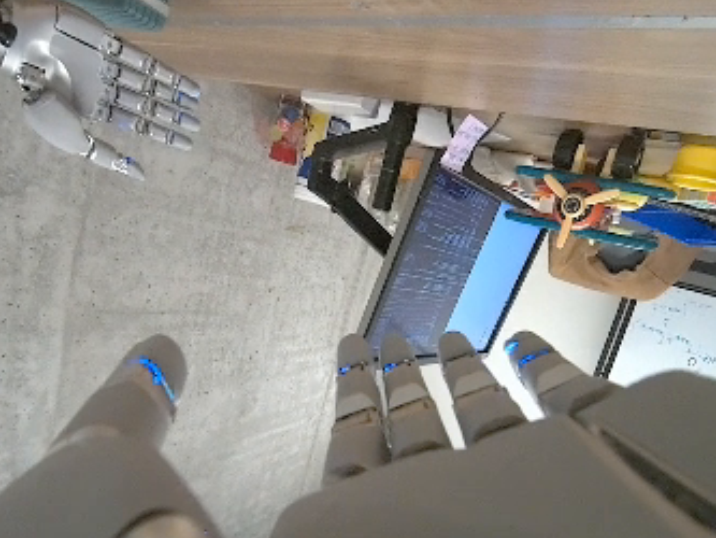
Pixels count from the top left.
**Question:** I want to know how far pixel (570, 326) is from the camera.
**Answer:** 2.26 metres

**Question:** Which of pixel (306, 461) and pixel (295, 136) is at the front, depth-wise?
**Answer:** Pixel (295, 136)

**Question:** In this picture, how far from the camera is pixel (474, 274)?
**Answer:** 1.05 metres

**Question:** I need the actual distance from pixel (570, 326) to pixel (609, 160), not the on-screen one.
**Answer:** 1.58 metres

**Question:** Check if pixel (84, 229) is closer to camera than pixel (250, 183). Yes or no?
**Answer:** Yes

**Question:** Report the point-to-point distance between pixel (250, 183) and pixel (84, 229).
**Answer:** 0.47 metres

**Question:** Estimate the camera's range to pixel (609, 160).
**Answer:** 0.84 metres

